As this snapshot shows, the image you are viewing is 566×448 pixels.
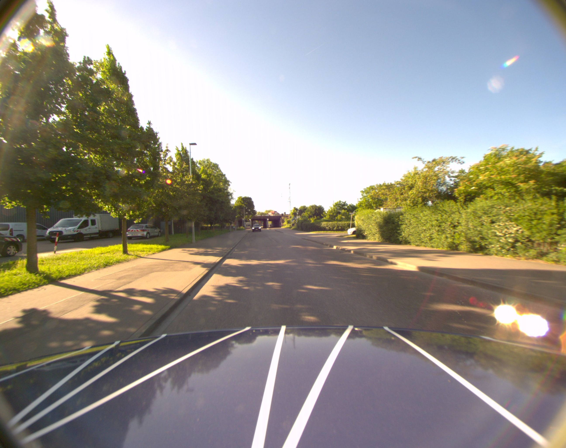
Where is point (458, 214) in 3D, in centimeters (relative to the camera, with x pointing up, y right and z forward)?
(49, 752, 857)

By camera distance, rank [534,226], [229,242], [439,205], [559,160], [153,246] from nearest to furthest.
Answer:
1. [534,226]
2. [559,160]
3. [439,205]
4. [153,246]
5. [229,242]

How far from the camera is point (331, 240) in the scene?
15.5 m

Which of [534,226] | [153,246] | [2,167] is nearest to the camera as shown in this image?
[2,167]

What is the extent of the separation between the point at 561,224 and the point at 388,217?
6.97 metres

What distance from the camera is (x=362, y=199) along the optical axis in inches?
2511

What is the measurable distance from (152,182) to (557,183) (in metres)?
16.2

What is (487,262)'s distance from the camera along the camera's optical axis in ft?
20.8

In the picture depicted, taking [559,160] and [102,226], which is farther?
[102,226]

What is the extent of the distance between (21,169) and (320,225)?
32.5m

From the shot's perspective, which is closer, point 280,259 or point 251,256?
point 280,259

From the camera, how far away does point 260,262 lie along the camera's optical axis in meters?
8.84

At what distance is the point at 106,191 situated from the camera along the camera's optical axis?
17.6 ft

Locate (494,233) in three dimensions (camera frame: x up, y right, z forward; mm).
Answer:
(-262, 7738, 7315)

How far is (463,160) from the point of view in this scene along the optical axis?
28.4 feet

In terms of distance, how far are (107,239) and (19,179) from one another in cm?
2085

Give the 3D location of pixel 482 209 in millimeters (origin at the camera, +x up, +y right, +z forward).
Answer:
(661, 7593, 7621)

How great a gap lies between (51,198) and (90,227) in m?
18.8

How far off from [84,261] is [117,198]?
5039 mm

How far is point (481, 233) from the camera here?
304 inches

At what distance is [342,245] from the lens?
1241cm

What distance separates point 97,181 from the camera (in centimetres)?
511

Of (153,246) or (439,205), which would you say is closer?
(439,205)
